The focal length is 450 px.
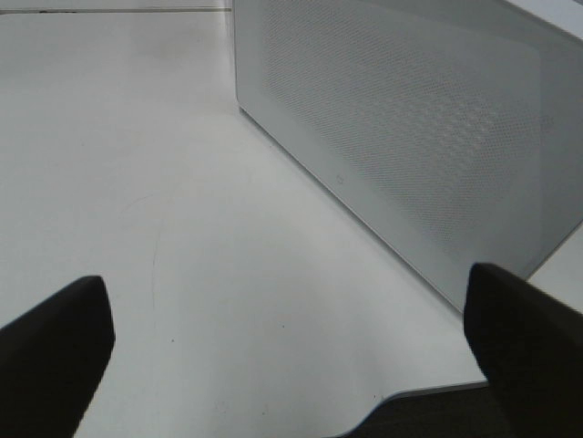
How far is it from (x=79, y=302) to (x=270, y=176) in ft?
1.287

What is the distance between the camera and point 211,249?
0.428 m

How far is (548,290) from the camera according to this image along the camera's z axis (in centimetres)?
42.1

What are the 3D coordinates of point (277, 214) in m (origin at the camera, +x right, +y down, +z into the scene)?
(-0.013, 0.016, 0.459)

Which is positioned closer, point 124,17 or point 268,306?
point 268,306

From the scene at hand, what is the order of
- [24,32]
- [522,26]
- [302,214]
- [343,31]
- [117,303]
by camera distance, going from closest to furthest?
[522,26] < [343,31] < [117,303] < [302,214] < [24,32]

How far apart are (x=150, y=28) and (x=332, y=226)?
1.407ft

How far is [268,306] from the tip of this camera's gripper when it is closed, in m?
0.281

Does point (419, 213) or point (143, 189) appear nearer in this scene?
point (419, 213)

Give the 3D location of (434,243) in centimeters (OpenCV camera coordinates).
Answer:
(11.9, 3.6, 37.3)

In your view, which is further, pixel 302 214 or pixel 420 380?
pixel 302 214

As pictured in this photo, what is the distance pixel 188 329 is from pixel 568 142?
0.304 m

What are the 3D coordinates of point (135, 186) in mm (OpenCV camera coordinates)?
(-162, -13, 472)

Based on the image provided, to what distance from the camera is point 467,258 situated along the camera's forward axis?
34.8 cm

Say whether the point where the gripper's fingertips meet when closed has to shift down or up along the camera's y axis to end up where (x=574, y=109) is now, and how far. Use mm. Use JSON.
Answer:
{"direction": "up", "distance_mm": 77}

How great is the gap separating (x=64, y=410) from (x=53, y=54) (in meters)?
0.629

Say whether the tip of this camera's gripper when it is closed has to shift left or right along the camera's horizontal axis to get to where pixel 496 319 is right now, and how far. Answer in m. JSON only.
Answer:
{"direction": "right", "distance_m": 0.048}

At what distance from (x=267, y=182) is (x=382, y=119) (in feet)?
0.558

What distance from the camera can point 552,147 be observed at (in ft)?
0.822

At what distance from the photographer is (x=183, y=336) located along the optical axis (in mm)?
373

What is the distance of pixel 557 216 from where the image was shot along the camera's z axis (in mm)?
268

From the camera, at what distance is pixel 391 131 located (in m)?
0.352

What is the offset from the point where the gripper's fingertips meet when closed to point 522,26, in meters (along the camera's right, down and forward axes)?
(0.120, -0.120, 0.114)

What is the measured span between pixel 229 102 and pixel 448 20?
0.345 m

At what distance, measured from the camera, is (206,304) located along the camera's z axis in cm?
39.2

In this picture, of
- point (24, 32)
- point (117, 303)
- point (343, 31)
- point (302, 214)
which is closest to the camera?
point (343, 31)

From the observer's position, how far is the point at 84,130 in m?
0.522
